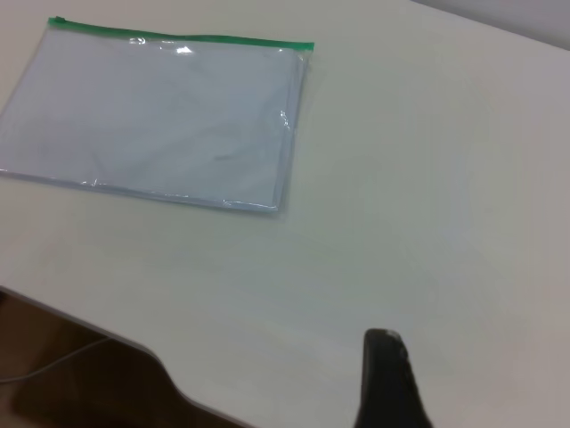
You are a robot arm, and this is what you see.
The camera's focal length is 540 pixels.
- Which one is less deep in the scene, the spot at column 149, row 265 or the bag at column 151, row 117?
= spot at column 149, row 265
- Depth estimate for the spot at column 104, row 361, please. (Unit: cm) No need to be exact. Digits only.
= 126
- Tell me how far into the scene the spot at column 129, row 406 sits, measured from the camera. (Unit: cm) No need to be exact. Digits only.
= 121
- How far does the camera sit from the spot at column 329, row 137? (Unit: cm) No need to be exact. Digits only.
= 59
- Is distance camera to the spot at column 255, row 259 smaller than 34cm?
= Nope
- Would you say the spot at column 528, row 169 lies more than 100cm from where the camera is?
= Nope
